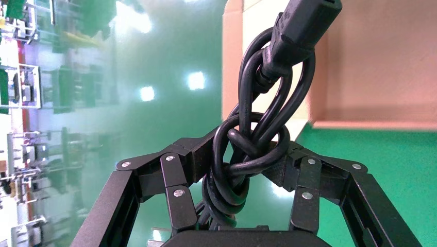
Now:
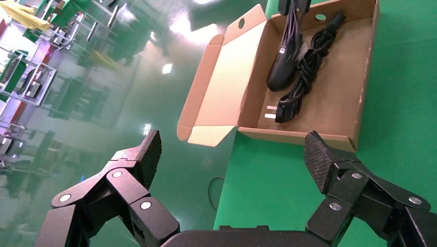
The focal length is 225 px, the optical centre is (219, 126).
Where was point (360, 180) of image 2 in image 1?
on the gripper
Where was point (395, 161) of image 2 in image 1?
out of view
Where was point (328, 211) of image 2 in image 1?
on the gripper
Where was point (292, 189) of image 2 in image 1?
[391, 163]
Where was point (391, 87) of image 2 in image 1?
out of view
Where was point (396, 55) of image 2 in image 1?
out of view
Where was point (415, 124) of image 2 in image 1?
out of view
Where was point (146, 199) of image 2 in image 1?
on the gripper
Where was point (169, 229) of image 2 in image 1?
on the gripper
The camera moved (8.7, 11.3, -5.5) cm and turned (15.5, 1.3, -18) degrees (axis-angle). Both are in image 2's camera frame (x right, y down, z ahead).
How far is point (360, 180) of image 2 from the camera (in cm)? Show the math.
In image 1: it moves with the camera, so can't triangulate
Depth by eye ≈ 10.2 cm
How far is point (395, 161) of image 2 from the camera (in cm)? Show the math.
In image 1: out of view, so can't triangulate
Depth by eye ≈ 28.2 cm
